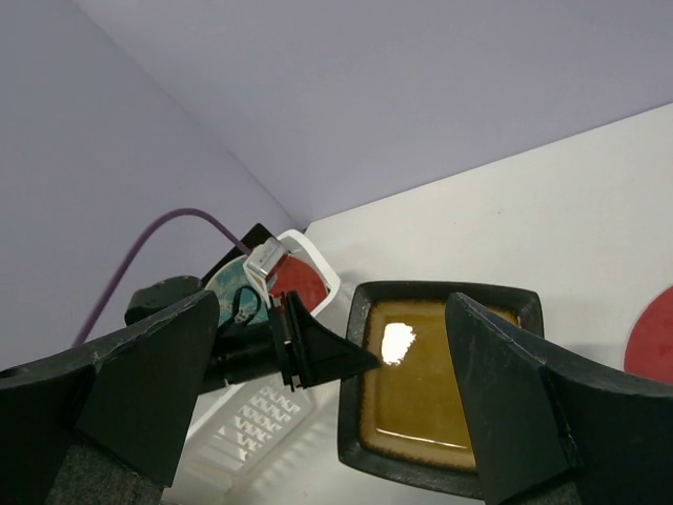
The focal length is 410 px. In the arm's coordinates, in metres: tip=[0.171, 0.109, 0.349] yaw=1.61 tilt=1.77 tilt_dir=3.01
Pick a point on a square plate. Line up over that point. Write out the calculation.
Square plate: at (416, 473)
Going straight down, the gripper lands: below the image
Gap right in the image ≈ -0.120 m
Gap up in the image ≈ 0.073 m
Image right, in the arm's axes = (cos(yaw), sin(yaw)) = (cos(1.61), sin(1.61)) = (-0.039, 0.999)
Image up, in the arm's axes = (-sin(yaw), cos(yaw)) = (-0.999, -0.039)
Move = gap right × image right + gap up × image up = -0.120 × (-0.039, 0.999) + 0.073 × (-0.999, -0.039) = (-0.068, -0.123) m
New position = tip + move = (0.171, 0.109) + (-0.068, -0.123) = (0.103, -0.014) m
Length of the move = √((-0.068)² + (-0.123)²) = 0.141 m
Already lined up (within 0.02 m)? 0.141 ≥ 0.02, so no
